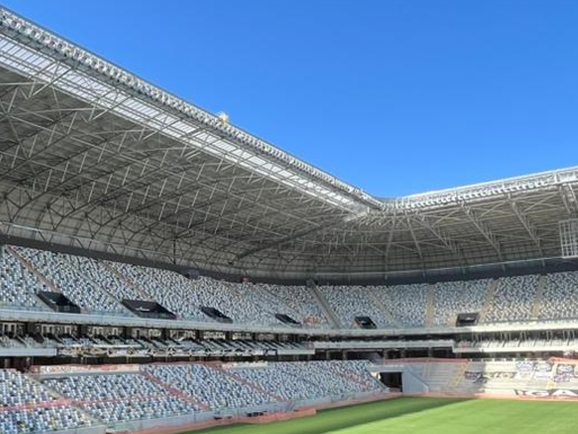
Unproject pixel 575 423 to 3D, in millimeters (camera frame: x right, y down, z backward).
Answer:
(13751, 10292, -32714)

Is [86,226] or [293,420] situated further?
[86,226]

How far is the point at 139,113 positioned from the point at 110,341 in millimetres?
18479

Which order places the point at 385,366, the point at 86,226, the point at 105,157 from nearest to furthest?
1. the point at 105,157
2. the point at 86,226
3. the point at 385,366

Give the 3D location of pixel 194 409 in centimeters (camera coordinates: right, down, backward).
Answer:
(-541, 1079, -3427)

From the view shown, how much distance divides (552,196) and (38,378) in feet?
124

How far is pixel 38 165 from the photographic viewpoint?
35.7m

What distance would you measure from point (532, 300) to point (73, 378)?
141 feet

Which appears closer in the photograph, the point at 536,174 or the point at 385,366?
the point at 536,174

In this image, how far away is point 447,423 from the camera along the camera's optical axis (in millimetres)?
33155

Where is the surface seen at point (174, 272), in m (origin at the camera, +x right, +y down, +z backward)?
(-10.05, 4.91, -53.06)

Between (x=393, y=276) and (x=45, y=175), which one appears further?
(x=393, y=276)

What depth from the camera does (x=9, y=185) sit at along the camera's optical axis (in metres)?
38.6

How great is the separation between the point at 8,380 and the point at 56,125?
13.0 m

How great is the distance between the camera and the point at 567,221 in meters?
53.3

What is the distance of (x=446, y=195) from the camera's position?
50652 millimetres

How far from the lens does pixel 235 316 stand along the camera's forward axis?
53360 mm

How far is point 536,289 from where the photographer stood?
202 ft

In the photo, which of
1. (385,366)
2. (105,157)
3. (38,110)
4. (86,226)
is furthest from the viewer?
(385,366)

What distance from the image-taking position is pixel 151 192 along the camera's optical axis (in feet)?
139

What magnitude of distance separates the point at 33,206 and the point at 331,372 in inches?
1086

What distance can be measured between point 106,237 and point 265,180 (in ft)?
48.8

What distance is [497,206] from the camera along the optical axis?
52.4m
